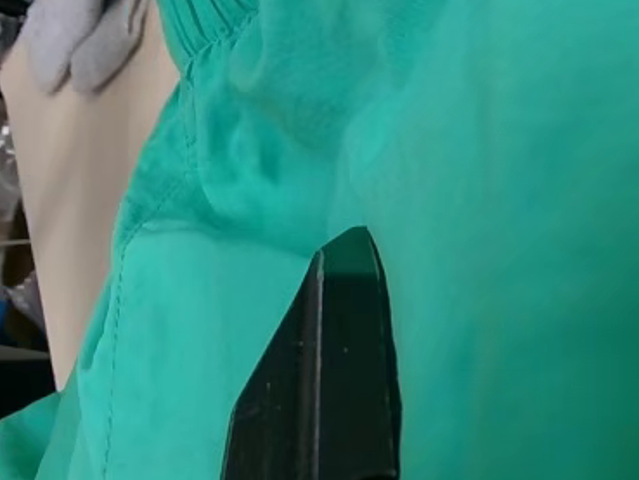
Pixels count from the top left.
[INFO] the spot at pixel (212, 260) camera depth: 12.2 centimetres
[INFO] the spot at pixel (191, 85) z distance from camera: 14.1 centimetres
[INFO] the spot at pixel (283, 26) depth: 11.0 centimetres
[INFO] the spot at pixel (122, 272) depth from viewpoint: 13.3 centimetres
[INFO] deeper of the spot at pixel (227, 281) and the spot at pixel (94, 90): The spot at pixel (94, 90)
